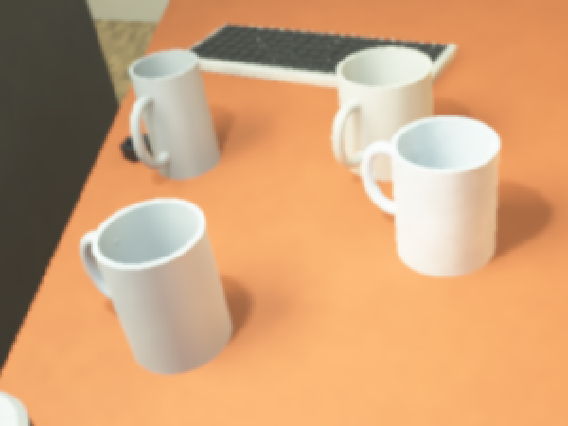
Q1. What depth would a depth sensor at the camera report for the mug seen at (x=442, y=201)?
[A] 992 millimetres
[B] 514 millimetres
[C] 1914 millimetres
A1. [B] 514 millimetres

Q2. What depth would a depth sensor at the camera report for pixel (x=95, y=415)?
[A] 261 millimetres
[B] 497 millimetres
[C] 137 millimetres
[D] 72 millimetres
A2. [B] 497 millimetres

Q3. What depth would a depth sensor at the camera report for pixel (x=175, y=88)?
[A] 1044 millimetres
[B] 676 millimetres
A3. [B] 676 millimetres

